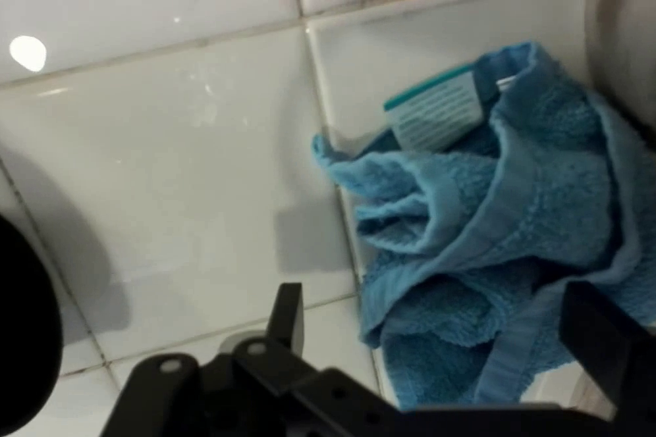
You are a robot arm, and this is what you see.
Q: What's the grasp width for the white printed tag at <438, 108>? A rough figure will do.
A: That'd be about 0.03 metres.
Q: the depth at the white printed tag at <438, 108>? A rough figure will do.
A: It's roughly 0.17 metres from the lens.
